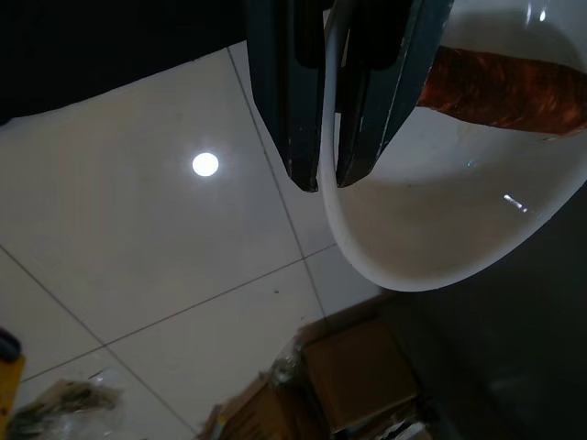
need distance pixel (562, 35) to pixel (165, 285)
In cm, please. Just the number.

82.0

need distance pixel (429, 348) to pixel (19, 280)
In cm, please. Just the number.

91.8

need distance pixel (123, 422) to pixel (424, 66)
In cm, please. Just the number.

119.3

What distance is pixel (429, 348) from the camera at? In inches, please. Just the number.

35.0

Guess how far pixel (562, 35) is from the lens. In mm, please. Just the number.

149

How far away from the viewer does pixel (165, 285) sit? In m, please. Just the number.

0.830

